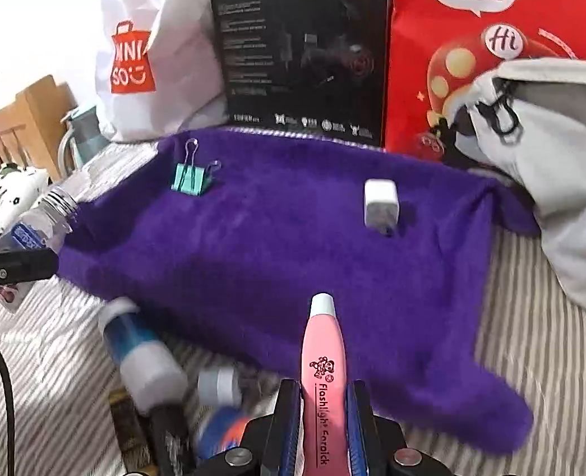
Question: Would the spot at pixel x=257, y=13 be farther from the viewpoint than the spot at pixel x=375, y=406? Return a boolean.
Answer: true

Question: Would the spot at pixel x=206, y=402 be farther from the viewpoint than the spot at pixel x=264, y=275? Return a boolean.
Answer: false

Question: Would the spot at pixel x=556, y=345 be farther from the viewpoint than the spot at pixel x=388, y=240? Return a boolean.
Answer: false

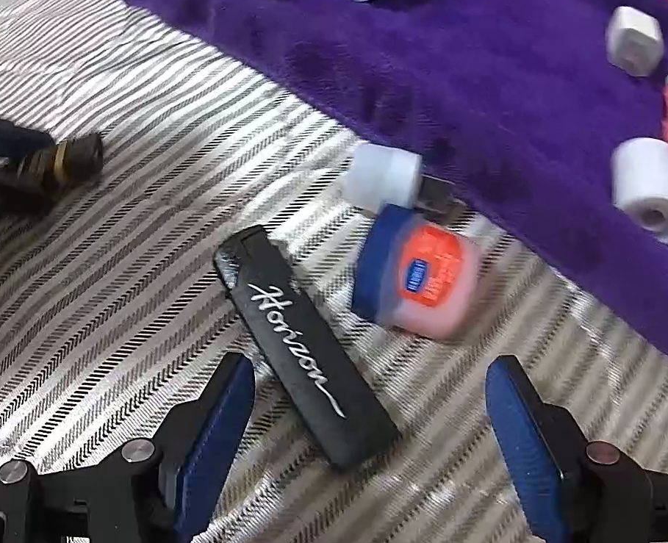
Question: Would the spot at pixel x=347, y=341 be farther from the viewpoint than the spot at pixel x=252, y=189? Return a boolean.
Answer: false

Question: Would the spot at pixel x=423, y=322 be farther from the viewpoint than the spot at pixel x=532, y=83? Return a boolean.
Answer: false

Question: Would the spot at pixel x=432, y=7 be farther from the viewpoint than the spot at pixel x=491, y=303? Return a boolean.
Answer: true

